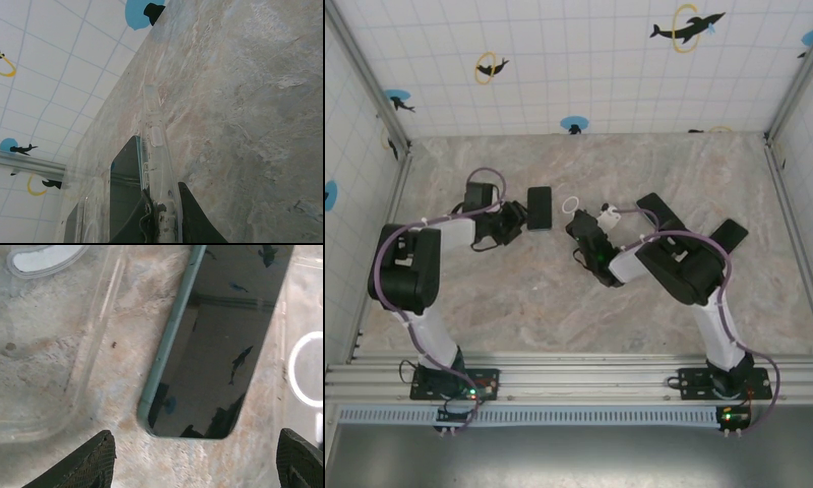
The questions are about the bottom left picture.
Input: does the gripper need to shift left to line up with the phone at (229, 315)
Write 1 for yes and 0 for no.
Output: 0
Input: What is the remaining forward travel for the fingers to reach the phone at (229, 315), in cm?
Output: 5.8 cm
